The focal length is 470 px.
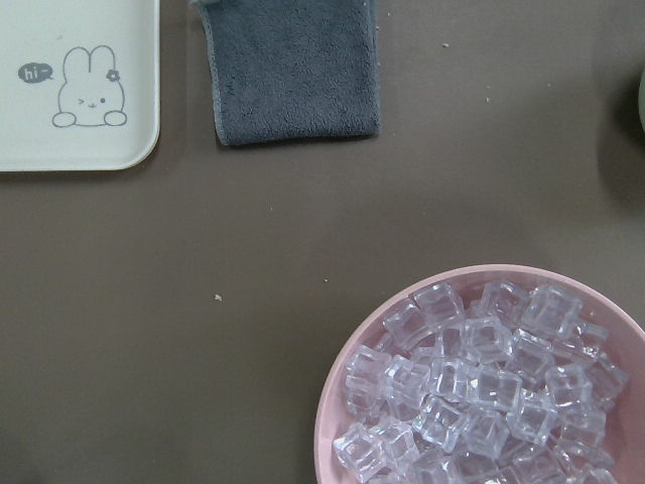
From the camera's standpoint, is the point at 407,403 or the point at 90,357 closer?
the point at 407,403

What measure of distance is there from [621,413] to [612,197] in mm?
154

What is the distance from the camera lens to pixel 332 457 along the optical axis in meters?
0.28

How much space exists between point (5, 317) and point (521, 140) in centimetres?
42.3

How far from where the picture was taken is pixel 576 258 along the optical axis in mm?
345

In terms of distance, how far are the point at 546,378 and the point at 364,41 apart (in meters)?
0.26

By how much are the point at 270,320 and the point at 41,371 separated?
0.611ft

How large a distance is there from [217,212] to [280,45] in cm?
13.4

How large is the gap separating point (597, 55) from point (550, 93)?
44 mm

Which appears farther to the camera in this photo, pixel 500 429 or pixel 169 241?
pixel 169 241

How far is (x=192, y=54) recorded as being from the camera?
362mm

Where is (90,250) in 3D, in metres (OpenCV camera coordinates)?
(-0.183, 0.008, 0.365)

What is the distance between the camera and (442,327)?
28.8cm

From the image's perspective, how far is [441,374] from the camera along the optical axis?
287 millimetres

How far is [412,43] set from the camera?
354 mm

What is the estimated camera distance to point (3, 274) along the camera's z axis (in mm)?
368

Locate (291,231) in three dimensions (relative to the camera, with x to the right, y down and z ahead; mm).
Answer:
(-25, -7, 357)

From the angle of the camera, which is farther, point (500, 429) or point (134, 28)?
point (134, 28)

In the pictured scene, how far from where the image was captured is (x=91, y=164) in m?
0.36

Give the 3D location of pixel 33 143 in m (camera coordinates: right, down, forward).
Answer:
(-0.229, -0.076, 0.367)

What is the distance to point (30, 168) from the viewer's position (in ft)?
1.19
